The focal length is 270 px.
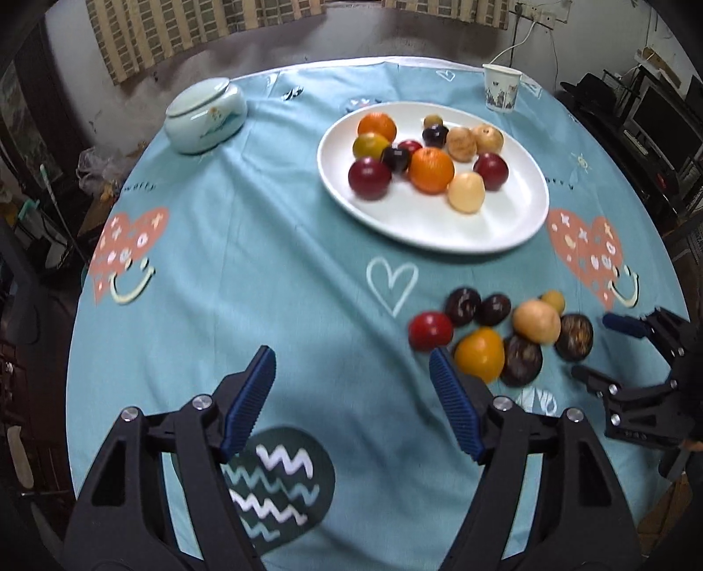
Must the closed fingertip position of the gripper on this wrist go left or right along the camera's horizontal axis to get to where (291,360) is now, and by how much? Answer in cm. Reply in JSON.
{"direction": "left", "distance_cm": 4.4}

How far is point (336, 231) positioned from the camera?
0.241 m

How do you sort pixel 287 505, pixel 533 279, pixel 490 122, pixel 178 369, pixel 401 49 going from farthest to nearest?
pixel 401 49
pixel 490 122
pixel 533 279
pixel 178 369
pixel 287 505

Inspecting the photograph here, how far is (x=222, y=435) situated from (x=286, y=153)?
0.316m

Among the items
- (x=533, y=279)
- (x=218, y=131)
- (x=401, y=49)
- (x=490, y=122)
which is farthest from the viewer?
(x=401, y=49)

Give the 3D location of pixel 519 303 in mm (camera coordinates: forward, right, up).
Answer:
(203, 146, -22)

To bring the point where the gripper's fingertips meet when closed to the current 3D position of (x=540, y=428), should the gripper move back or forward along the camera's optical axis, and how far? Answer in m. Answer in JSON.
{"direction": "back", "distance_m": 0.067}

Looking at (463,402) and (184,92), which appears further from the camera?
(184,92)

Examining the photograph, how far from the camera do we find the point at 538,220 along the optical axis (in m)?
0.203

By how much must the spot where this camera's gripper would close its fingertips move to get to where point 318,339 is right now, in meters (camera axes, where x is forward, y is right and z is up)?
(0.070, -0.025, -0.012)

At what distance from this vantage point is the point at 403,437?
0.539ft

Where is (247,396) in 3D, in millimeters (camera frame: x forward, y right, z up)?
(83, -36, -41)

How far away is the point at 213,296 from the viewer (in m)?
0.218

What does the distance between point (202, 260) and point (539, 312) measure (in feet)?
0.975

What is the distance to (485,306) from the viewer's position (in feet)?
0.611

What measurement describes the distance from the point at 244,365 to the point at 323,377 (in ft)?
0.206

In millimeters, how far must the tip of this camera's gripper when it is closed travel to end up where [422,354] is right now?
81

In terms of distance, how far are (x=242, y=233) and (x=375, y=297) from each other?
144 mm

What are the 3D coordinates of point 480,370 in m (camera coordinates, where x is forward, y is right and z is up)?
(0.158, 0.086, -0.062)

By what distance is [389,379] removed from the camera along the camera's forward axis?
0.184 meters

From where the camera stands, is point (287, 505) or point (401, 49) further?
point (401, 49)

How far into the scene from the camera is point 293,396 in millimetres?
181

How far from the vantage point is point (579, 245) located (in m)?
0.226

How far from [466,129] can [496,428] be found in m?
0.301

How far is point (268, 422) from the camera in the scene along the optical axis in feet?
0.559

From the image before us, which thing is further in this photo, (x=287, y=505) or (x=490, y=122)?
(x=490, y=122)

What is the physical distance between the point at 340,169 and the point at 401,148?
66 mm
